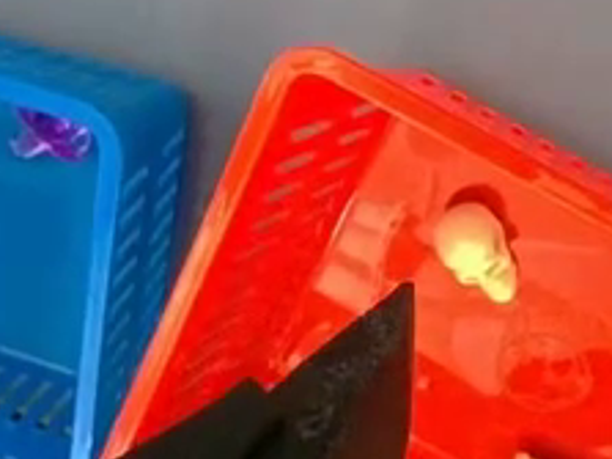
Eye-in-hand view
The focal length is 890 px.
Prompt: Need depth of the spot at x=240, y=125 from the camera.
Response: 22.0 cm

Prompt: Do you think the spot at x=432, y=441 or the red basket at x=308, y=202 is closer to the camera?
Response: The red basket at x=308, y=202

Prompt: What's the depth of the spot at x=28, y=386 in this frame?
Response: 25.9 cm

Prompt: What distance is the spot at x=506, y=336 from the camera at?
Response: 21.6 cm

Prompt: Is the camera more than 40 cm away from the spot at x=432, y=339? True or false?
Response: False

